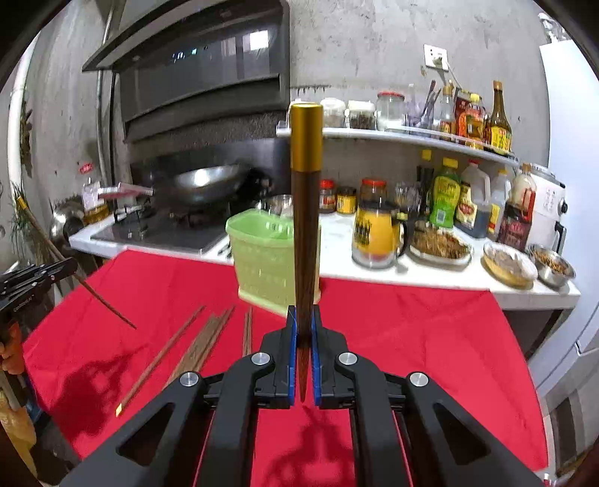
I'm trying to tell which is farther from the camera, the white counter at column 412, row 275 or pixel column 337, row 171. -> Pixel column 337, row 171 lies farther out.
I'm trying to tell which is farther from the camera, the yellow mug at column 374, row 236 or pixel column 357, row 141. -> Pixel column 357, row 141 lies farther out.
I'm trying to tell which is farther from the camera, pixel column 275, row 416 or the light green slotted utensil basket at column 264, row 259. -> The light green slotted utensil basket at column 264, row 259 lies farther out.
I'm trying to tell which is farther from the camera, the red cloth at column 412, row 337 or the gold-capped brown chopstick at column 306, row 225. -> The red cloth lies farther out.
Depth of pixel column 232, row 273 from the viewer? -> Somewhere near 46.6 cm.
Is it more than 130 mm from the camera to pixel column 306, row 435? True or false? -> True
